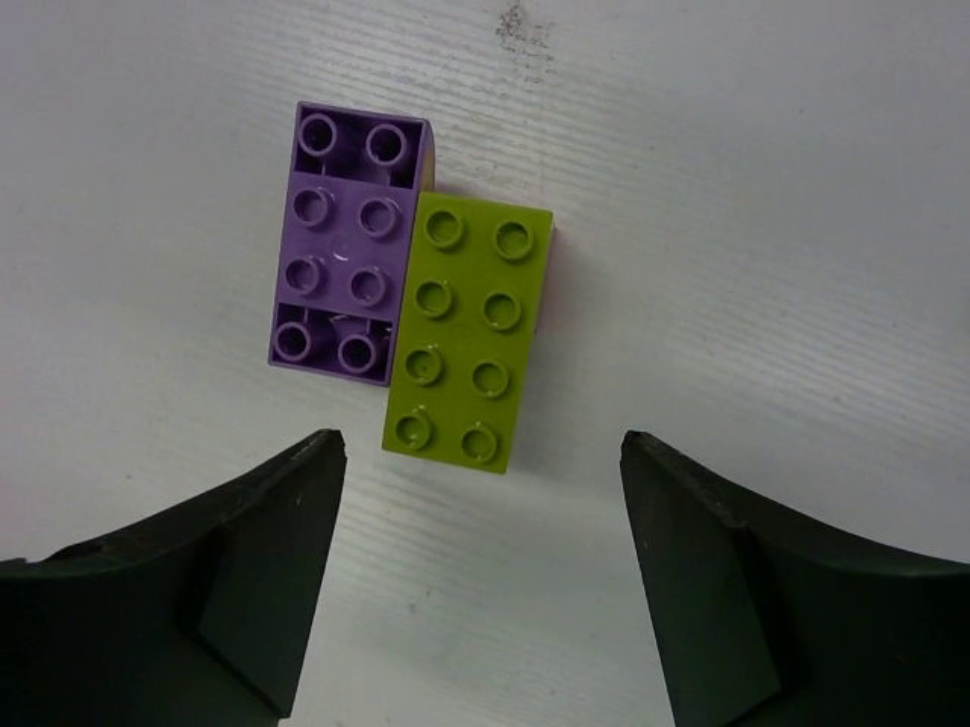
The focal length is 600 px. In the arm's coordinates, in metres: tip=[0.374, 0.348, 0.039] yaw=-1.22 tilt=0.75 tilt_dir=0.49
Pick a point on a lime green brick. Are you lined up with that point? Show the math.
Lime green brick: pixel (479, 253)
Where the gripper would land if lowered vertically: (479, 444)
Offset right in the picture ≈ 0.001 m
Offset up in the picture ≈ 0.046 m
Picture right, in the arm's axes = (cos(yaw), sin(yaw)) = (cos(-1.22), sin(-1.22)) = (0.344, -0.939)
Picture up, in the arm's axes = (-sin(yaw), cos(yaw)) = (0.939, 0.344)
Move = offset right × picture right + offset up × picture up = 0.001 × (0.344, -0.939) + 0.046 × (0.939, 0.344) = (0.044, 0.015) m
Goal = tip + move = (0.374, 0.348) + (0.044, 0.015) = (0.418, 0.363) m
Distance to move = √(0.044² + 0.015²) = 0.046 m
Lined up (within 0.02 m)? 0.046 ≥ 0.02, so no
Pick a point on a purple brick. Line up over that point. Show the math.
Purple brick: pixel (361, 167)
Where the gripper would land if lowered vertically: (479, 444)
Offset right in the picture ≈ -0.027 m
Offset up in the picture ≈ 0.067 m
Picture right, in the arm's axes = (cos(yaw), sin(yaw)) = (cos(-1.22), sin(-1.22)) = (0.344, -0.939)
Picture up, in the arm's axes = (-sin(yaw), cos(yaw)) = (0.939, 0.344)
Move = offset right × picture right + offset up × picture up = -0.027 × (0.344, -0.939) + 0.067 × (0.939, 0.344) = (0.054, 0.048) m
Goal = tip + move = (0.374, 0.348) + (0.054, 0.048) = (0.428, 0.396) m
Distance to move = √(0.054² + 0.048²) = 0.072 m
Already lined up (within 0.02 m)? 0.072 ≥ 0.02, so no
